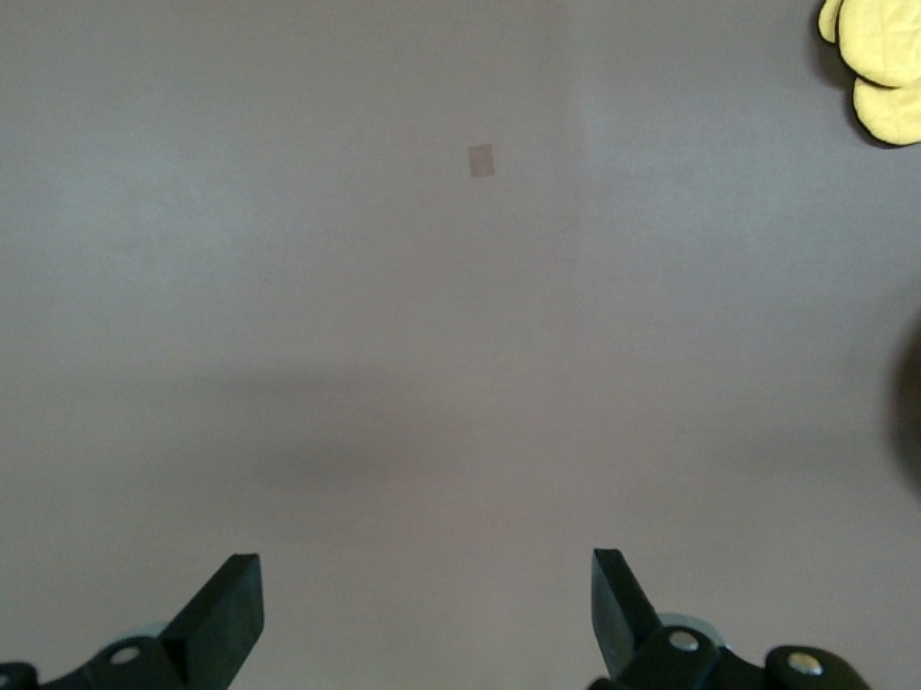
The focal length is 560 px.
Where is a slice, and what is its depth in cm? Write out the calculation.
Pixel: (887, 111)
Edge pixels: (887, 88), (887, 141)
Size in the image = 141 − 88 = 53 px
True size ≈ 4.6 cm
Depth = focal length × true size ÷ size in the image = 560 × 4.6 ÷ 53 = 48.6 cm
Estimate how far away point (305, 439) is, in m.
0.60
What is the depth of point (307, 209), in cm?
56.7
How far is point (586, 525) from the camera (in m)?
0.60
